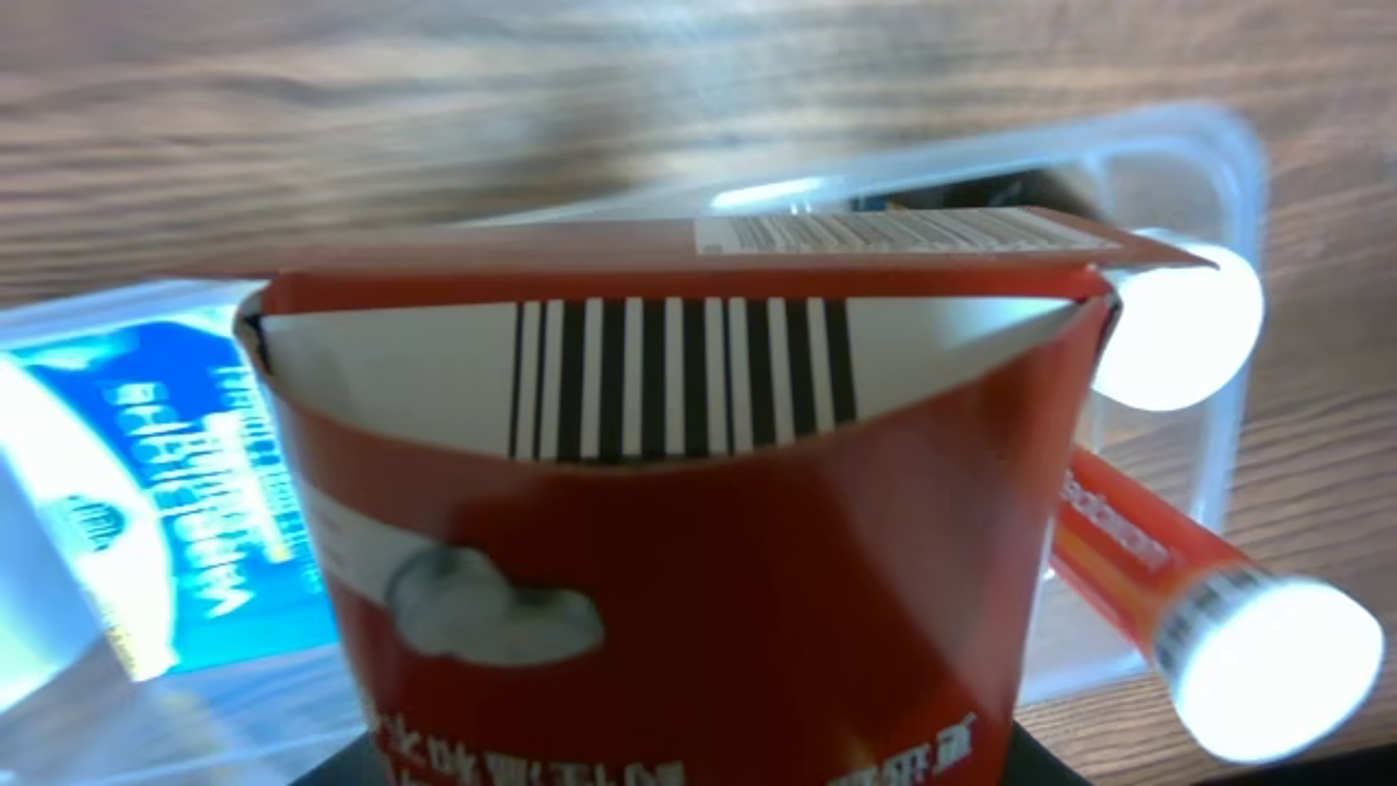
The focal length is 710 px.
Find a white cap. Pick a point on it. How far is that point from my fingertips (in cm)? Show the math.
Where the fingertips would meet: pixel (694, 646), depth ~ 9.5 cm
White cap: pixel (1269, 642), depth ~ 11.6 cm
Ahead = object depth - fingertip depth = 11.6 - 9.5 = 2.1 cm
Right of the fingertips ~ 9.5 cm
Down from the fingertips ~ 0.7 cm
Distance = sqrt(ahead**2 + right**2 + down**2) = sqrt(2.1**2 + 9.5**2 + 0.7**2) = 9.8 cm
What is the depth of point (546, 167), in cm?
20.7
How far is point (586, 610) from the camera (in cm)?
5.2
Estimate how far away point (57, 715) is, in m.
0.254
